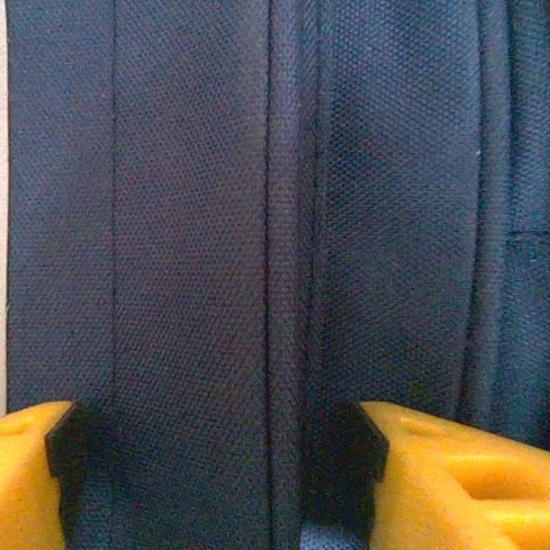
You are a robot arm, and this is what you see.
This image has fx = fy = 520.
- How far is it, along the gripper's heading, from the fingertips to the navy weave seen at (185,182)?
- 1 centimeter
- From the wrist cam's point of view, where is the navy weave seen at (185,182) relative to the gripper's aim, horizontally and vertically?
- left: 1 centimeter, then up: 4 centimeters
